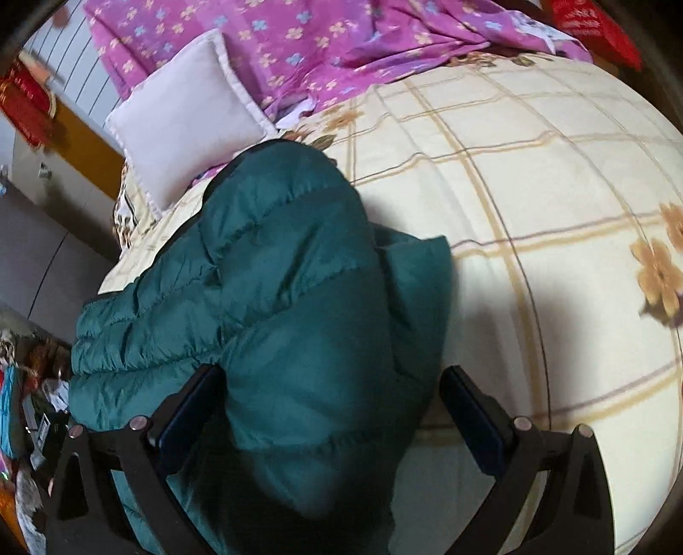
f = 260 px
[request] i need the depth for the surface at (297, 171)
[reply] 10.4 cm
[request] what depth is the surface at (243, 146) at
[reply] 52.7 cm
[request] Tell me how far into the scene the surface at (318, 124) sits, measured from the camera.
[reply] 33.2 cm
[request] The surface at (436, 167) is how far from the surface at (318, 124)?
[reply] 24.0 cm
[request] Depth of the surface at (476, 363) from the viewer?
[reply] 10.5 cm
[request] Could you estimate how much farther the surface at (478, 271) is from the camera than the surface at (490, 353)?
[reply] 2.1 cm
[request] How distant is the surface at (478, 271) from the surface at (490, 353)?
[reply] 4.5 cm
